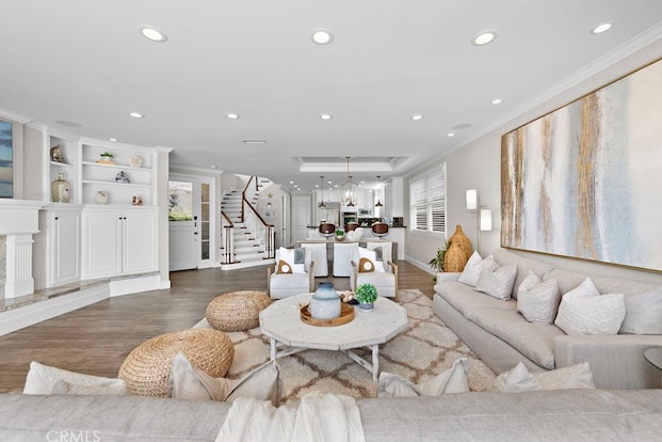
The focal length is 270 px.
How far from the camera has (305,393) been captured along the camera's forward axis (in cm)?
202

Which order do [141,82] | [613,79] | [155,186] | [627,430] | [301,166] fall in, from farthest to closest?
[301,166] > [155,186] > [141,82] > [613,79] > [627,430]

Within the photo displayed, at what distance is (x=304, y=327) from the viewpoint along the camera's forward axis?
7.33 feet

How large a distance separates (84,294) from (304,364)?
12.9 feet

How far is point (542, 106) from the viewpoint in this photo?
9.66 ft

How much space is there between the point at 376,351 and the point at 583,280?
1.78 m

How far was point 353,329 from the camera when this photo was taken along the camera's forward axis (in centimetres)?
219

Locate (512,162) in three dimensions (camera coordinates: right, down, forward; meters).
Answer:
(2.30, -0.74, 3.38)

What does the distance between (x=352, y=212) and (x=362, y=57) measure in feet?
32.1

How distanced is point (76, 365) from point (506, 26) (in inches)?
175

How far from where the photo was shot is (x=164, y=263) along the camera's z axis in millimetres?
5132

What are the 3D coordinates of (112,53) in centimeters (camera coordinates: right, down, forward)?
(-177, -135, 217)

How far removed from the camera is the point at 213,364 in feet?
6.81

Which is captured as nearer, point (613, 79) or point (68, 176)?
point (613, 79)

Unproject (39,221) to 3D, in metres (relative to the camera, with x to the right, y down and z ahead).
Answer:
(-4.19, 0.01, 3.88)

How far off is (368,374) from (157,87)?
3.39 meters

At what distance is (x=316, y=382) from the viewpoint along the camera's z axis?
2.14 meters

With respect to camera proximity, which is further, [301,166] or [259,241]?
[259,241]

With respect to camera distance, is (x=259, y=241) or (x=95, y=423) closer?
(x=95, y=423)

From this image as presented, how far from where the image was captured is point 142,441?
0.59 metres

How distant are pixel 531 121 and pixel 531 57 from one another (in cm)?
108

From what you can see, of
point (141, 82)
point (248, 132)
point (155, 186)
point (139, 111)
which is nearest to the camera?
point (141, 82)

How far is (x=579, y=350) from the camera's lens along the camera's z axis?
5.36 ft
